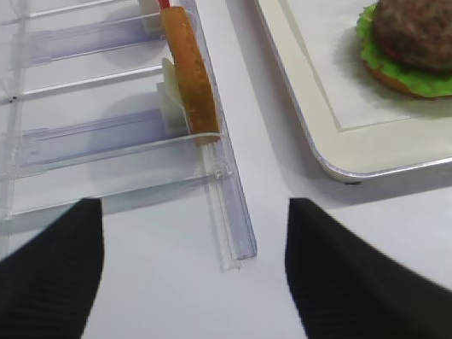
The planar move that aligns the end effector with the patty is 6.7 inches right and 1.2 inches up.
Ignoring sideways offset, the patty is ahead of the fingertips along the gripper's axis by 8.6 inches.
